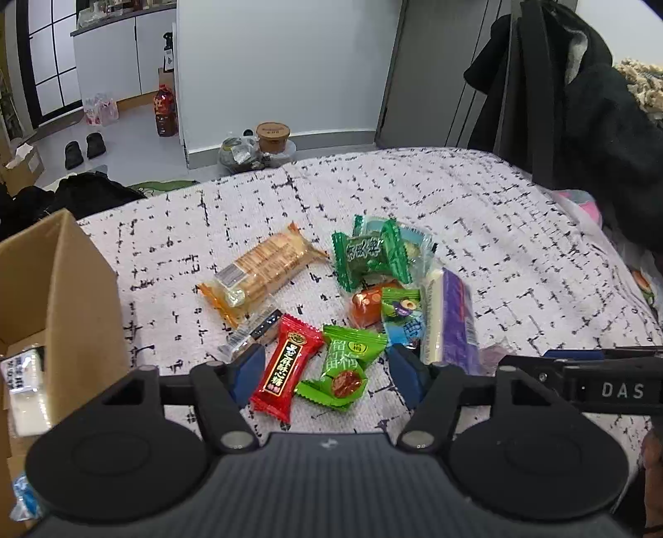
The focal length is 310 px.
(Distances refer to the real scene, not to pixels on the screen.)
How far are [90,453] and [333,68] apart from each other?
140.2 cm

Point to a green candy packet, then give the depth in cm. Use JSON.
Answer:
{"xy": [344, 366], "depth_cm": 18.1}

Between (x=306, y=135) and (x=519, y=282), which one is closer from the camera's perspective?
(x=519, y=282)

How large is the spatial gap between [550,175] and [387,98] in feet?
3.807

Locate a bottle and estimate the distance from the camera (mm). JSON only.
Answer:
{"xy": [166, 110], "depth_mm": 1217}

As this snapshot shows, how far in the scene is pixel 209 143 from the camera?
116.0 cm

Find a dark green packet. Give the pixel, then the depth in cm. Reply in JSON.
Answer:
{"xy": [369, 255], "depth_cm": 23.1}

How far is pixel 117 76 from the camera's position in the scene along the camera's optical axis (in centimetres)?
143.7

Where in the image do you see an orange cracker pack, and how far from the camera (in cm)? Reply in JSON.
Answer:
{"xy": [261, 269], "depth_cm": 23.2}

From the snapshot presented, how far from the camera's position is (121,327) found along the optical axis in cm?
17.7

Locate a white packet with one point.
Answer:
(23, 385)

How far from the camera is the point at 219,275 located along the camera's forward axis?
0.748 feet

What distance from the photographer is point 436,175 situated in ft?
1.147

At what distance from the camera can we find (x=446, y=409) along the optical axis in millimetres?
70

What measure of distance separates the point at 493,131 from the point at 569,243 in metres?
0.369

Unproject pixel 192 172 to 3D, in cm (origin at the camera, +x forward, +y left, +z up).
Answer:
(114.6, 56.1, 43.2)

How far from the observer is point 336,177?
35.4 centimetres

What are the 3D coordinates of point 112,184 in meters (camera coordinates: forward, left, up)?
(0.803, 0.712, 0.303)

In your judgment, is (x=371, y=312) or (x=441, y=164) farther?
(x=441, y=164)

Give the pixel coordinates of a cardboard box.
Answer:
(62,315)

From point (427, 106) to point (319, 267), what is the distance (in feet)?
3.745

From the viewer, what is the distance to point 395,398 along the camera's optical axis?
195 mm

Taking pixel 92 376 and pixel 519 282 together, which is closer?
pixel 92 376
